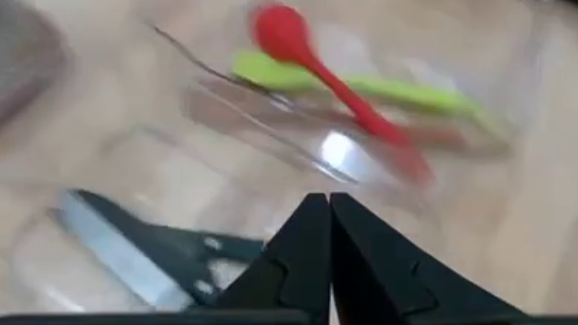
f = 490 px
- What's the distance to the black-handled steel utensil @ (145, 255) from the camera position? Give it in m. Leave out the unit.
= 0.327
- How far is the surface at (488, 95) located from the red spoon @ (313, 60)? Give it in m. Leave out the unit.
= 0.161
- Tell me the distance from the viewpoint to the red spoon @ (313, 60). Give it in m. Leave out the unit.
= 0.397
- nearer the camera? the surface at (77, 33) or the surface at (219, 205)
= surface at (219, 205)
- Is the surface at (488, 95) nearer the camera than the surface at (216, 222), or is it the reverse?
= surface at (216, 222)
